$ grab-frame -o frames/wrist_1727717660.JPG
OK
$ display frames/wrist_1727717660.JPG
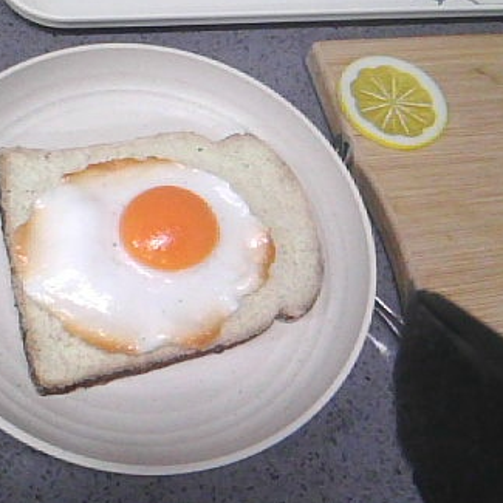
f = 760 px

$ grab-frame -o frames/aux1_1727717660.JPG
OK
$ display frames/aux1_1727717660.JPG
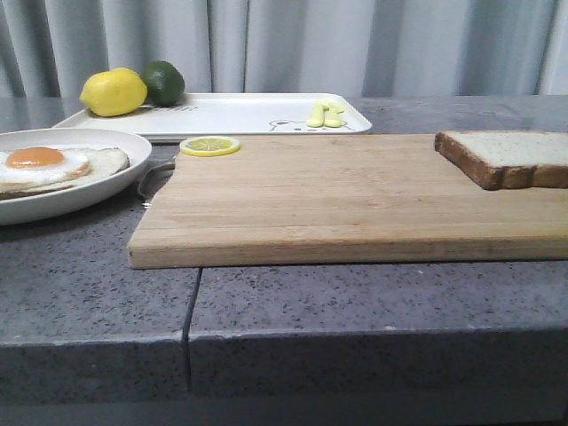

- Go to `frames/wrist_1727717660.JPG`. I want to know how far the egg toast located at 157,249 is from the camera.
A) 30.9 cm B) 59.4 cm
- A
